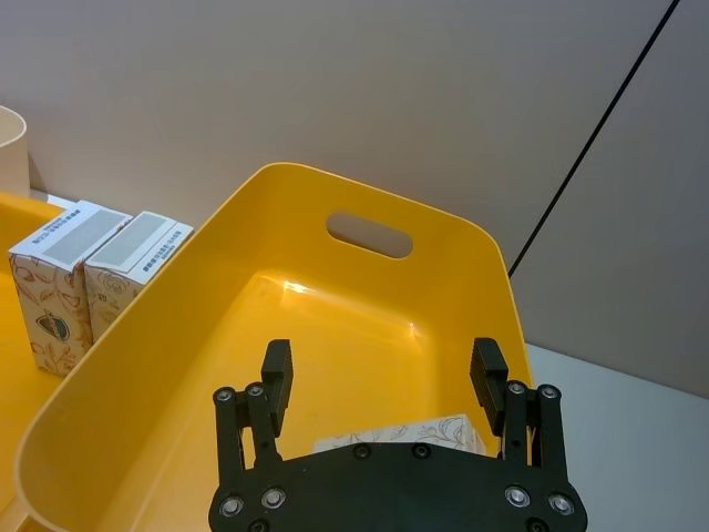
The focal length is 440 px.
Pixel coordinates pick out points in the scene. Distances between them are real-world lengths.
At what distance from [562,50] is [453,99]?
0.080 m

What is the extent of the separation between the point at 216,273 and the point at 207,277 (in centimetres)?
1.6

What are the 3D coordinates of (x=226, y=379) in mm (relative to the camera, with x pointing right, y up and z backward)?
(-96, -84, -322)

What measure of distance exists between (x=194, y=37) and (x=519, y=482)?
1.203 feet

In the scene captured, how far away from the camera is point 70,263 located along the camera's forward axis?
229 millimetres

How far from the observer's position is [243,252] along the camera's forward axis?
1.165 ft

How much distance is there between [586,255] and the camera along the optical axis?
1.280 feet

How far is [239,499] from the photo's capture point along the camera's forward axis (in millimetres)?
111

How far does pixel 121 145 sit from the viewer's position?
0.399 meters

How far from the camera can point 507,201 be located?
375 mm

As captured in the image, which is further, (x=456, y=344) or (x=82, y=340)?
(x=456, y=344)

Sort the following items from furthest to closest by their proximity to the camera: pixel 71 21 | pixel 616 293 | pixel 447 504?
pixel 616 293, pixel 71 21, pixel 447 504

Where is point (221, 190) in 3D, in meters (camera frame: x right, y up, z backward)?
(-0.128, 0.072, -0.410)

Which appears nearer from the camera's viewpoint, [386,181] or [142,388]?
[142,388]

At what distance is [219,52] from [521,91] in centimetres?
23.4

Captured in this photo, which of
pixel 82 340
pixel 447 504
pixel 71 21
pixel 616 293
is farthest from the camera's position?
pixel 616 293

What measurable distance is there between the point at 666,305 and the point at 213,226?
408mm

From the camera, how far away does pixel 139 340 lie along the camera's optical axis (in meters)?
0.214

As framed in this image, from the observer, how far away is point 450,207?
0.386 m

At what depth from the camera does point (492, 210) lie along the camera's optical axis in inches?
15.03

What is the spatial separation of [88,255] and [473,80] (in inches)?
11.19

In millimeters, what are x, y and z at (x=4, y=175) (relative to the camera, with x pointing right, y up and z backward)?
(-286, 73, -351)

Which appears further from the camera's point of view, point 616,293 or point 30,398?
point 616,293
